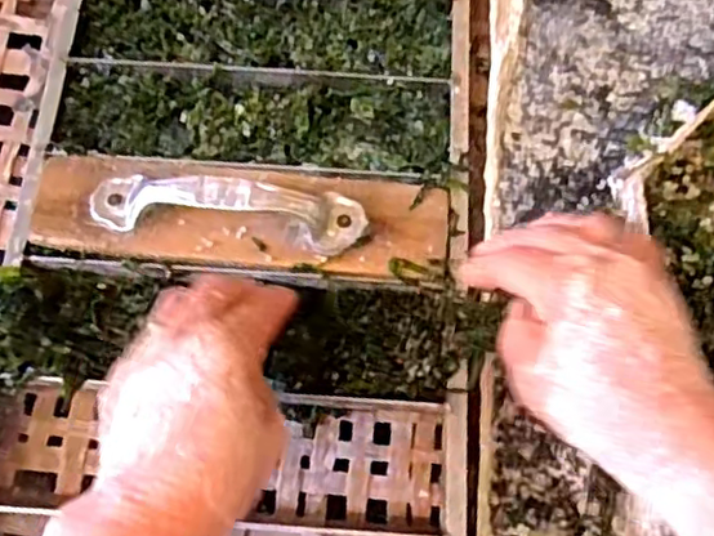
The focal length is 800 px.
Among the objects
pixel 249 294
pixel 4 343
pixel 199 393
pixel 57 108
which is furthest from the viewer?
pixel 57 108

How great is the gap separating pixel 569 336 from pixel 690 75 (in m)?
0.24

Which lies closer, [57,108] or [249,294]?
[249,294]

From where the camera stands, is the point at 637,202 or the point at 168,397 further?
the point at 637,202

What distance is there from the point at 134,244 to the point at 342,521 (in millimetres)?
178

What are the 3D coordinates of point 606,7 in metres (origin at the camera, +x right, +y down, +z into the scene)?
(0.151, -0.158, 0.482)

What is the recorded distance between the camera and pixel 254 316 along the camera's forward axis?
35.3cm

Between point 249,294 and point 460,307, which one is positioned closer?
point 249,294

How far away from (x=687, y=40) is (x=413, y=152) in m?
0.18

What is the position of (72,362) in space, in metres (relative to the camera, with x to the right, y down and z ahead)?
(-0.143, 0.048, 0.408)

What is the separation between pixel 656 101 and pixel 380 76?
16.0cm

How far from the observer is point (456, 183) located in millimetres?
443

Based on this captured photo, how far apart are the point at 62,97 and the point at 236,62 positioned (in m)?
0.10

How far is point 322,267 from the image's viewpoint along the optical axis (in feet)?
1.37

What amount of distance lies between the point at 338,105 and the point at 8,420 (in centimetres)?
24.9

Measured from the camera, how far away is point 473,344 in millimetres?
402

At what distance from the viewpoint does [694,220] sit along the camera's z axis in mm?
418

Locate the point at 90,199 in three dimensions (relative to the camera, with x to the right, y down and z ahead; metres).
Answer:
(-0.142, -0.037, 0.430)

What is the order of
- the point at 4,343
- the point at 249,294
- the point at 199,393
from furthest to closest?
the point at 4,343, the point at 249,294, the point at 199,393

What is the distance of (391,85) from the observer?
0.47 metres

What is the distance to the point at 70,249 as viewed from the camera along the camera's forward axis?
1.393 feet

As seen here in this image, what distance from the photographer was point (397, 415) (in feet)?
1.39

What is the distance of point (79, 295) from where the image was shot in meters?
0.43
